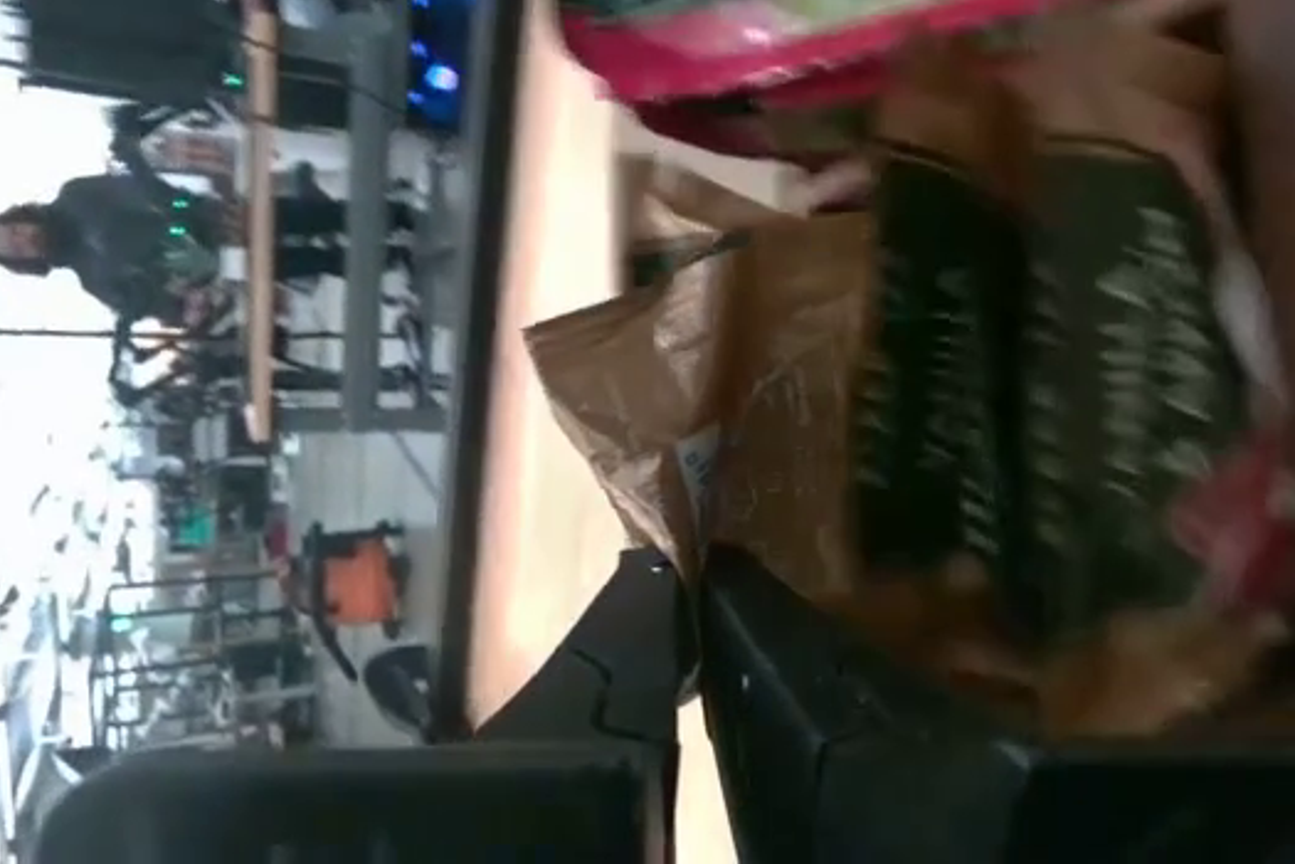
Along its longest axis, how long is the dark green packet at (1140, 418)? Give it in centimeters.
6.1 centimeters
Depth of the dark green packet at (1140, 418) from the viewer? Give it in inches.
4.1 inches
